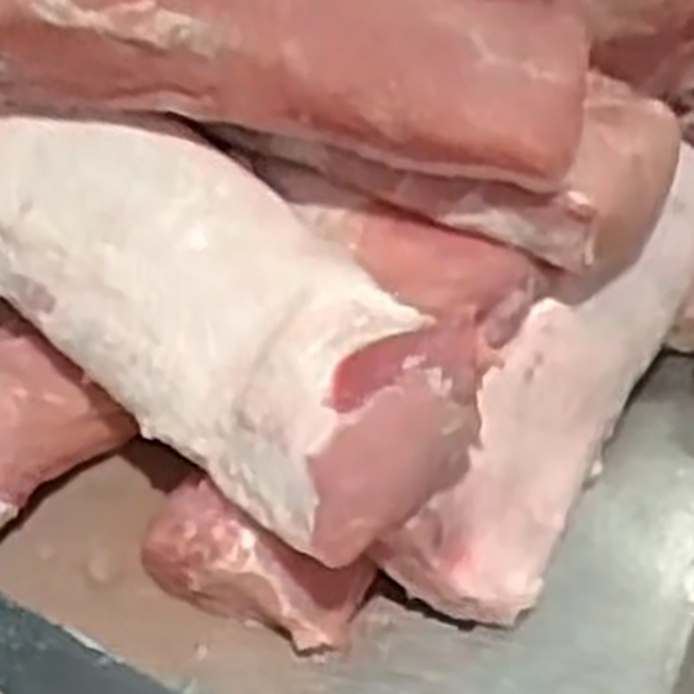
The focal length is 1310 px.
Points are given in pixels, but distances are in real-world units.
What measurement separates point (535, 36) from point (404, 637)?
1.021ft

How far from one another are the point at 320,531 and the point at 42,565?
0.559ft

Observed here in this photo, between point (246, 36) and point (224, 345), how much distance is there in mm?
153

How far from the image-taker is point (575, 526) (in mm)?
727

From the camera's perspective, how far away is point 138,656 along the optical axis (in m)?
0.653

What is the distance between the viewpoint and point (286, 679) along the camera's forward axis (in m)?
0.650

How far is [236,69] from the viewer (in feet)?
2.179

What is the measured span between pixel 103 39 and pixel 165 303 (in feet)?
0.442

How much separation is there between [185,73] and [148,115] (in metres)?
0.036

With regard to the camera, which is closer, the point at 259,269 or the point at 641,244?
the point at 259,269

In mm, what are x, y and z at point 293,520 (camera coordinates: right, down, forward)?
(-25, 81, 611)

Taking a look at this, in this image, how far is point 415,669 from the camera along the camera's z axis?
2.156 ft

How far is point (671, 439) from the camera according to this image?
0.780m

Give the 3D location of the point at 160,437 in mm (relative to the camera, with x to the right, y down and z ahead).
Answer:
(-96, 47, 666)

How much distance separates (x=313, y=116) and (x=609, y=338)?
8.29 inches

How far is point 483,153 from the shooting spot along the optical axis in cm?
66.9

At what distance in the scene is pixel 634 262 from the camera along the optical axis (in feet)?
2.410

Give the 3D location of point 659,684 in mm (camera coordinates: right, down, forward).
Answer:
(154, 168, 656)

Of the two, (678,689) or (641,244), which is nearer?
(678,689)

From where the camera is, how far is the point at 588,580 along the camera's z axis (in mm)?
702
